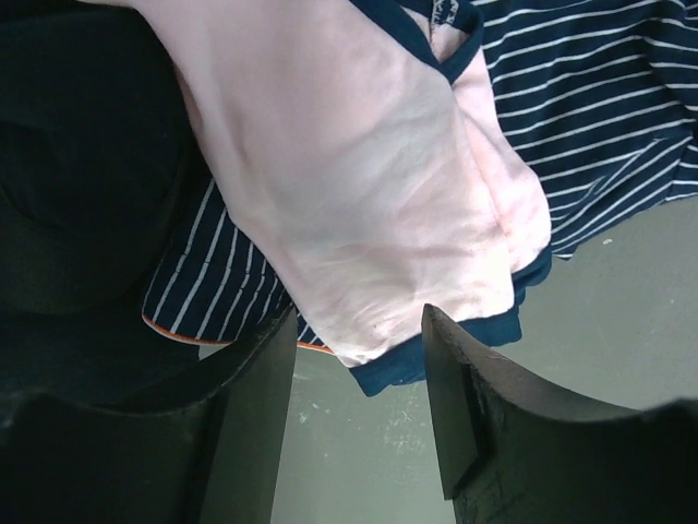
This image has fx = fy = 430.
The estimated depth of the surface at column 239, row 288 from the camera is 13.0 cm.
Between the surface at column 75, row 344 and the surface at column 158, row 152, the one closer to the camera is the surface at column 158, row 152.
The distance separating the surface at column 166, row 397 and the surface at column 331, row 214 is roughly 7.4 cm.
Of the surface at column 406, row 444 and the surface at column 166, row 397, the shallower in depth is the surface at column 166, row 397.
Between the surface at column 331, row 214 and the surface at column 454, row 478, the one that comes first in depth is the surface at column 454, row 478.
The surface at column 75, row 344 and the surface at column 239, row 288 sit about 4.8 cm from each other.
